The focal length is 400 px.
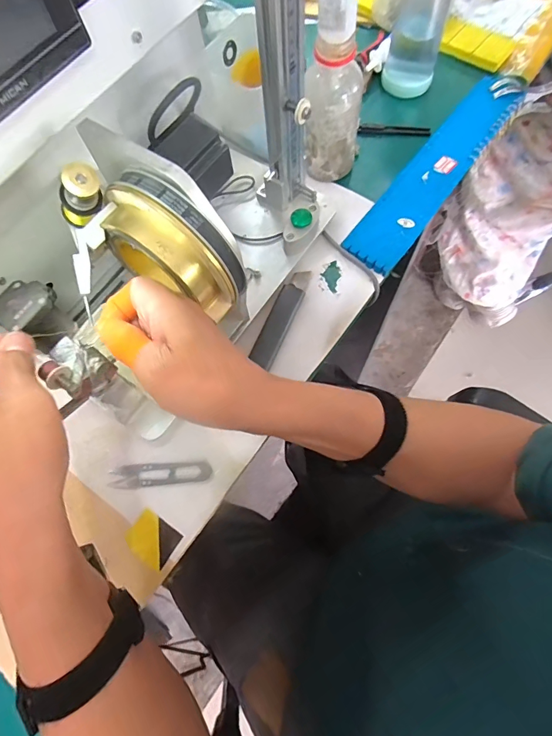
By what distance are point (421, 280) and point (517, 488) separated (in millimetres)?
1021

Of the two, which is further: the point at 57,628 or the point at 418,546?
the point at 418,546

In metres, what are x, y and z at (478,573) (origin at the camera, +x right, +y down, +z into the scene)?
(0.155, 0.157, 0.307)

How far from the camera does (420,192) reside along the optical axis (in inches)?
19.32

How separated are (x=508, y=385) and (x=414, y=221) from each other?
2.842 feet

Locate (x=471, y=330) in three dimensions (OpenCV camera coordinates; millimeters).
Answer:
(561, -109, 1150)

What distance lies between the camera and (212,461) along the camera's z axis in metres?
0.40

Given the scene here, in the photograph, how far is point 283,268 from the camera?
0.46 m

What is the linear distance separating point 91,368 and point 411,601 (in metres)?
0.33

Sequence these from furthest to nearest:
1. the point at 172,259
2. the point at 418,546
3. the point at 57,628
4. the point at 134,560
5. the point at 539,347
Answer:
1. the point at 539,347
2. the point at 418,546
3. the point at 134,560
4. the point at 172,259
5. the point at 57,628

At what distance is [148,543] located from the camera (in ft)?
1.24

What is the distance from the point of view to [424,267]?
1.24 metres

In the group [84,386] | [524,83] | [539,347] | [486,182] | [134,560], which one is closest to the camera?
[84,386]

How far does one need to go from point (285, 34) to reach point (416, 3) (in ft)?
1.05

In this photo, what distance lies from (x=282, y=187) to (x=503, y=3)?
51.4 centimetres

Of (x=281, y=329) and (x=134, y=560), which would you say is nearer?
(x=134, y=560)

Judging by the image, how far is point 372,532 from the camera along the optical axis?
0.54 meters

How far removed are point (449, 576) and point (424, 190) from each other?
42.2 centimetres

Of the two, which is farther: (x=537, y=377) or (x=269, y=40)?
(x=537, y=377)

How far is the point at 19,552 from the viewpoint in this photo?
0.666ft

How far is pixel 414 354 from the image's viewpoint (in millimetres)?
1190

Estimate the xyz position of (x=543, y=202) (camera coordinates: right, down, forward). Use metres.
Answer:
(0.576, -0.357, 0.864)

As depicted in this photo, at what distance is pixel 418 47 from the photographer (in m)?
0.51
